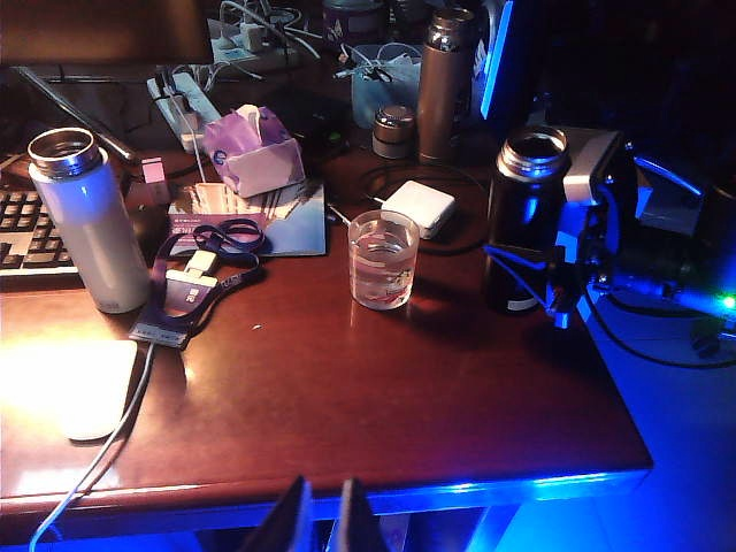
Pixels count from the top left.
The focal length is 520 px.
Query: How far does the thermos at pixel (520, 231) sit from the gripper fingertips in cm?
Result: 40.2
